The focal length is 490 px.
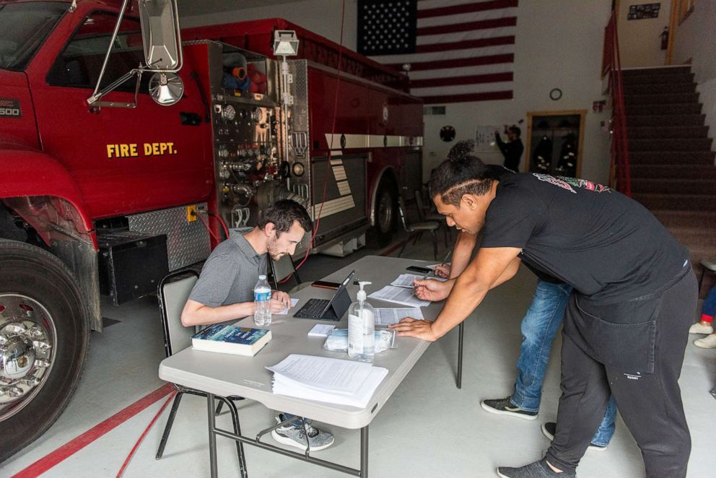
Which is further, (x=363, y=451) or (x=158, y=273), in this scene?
(x=158, y=273)

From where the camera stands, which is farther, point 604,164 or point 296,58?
point 604,164

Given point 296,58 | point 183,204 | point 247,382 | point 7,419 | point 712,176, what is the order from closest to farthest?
1. point 247,382
2. point 7,419
3. point 183,204
4. point 296,58
5. point 712,176

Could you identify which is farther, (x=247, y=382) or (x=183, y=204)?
(x=183, y=204)

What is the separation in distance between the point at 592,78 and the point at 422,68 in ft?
11.4

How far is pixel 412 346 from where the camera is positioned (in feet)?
5.57

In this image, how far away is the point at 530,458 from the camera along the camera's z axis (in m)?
2.16

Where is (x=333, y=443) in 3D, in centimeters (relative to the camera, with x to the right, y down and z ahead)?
(-11, 92, 220)

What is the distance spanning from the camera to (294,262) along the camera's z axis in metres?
5.07

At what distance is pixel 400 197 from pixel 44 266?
4.78m

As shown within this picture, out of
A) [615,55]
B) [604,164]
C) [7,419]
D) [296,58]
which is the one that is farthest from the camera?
[604,164]

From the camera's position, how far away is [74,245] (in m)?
2.48

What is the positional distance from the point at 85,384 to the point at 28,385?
0.71m

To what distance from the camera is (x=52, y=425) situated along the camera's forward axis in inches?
91.2

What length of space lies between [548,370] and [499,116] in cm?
849

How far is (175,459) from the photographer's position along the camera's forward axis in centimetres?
212

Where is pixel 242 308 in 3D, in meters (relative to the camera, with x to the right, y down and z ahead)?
(-0.47, 0.28, 1.97)

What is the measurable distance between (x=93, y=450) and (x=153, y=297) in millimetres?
2132

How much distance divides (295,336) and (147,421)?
1.16m

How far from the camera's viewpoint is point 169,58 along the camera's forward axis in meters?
2.14

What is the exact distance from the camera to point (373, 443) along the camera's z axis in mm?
2244

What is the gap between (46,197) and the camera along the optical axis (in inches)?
95.9

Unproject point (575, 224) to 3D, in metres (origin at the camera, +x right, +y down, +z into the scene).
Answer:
(0.74, -0.05, 1.65)
